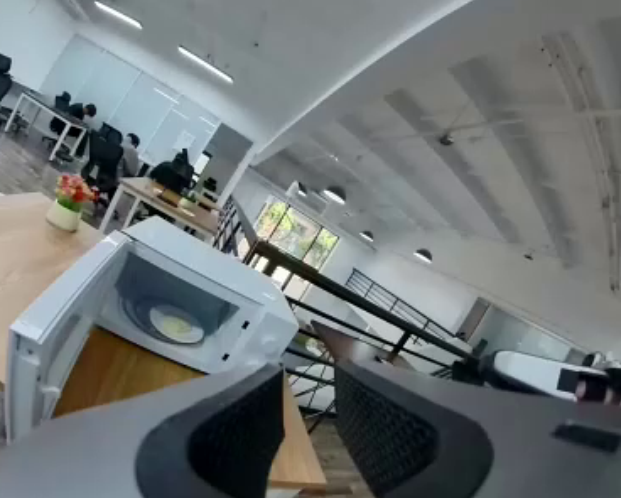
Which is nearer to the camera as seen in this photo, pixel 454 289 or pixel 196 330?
pixel 196 330

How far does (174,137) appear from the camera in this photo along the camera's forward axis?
15.197ft

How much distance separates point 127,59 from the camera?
3743 millimetres

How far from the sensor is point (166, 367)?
53.2cm

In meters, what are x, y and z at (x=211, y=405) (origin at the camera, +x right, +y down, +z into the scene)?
(-0.030, 0.050, 0.070)

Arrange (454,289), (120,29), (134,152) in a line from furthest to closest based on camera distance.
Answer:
(454,289) → (120,29) → (134,152)

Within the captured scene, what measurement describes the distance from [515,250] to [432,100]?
4.074m

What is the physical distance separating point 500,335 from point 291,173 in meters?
6.716

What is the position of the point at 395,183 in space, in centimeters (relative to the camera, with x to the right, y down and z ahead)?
(186.6, -142.3, 530.2)

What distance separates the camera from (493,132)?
2.618 metres

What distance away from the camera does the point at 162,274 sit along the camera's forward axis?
0.688m

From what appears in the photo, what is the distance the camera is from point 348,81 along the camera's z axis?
4.619ft

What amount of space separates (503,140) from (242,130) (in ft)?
16.008

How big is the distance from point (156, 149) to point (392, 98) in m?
4.566

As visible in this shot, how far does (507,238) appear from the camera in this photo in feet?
15.273

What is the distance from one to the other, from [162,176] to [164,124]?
296.1 cm

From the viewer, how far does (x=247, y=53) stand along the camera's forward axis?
12.038 feet

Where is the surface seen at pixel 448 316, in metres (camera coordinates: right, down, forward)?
(3.515, 1.755, 6.042)

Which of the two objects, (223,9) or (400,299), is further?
(400,299)

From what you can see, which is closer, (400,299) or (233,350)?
(233,350)

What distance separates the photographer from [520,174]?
2915mm

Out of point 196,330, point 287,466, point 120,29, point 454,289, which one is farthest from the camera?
point 454,289

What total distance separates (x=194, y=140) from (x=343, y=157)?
10.848 ft
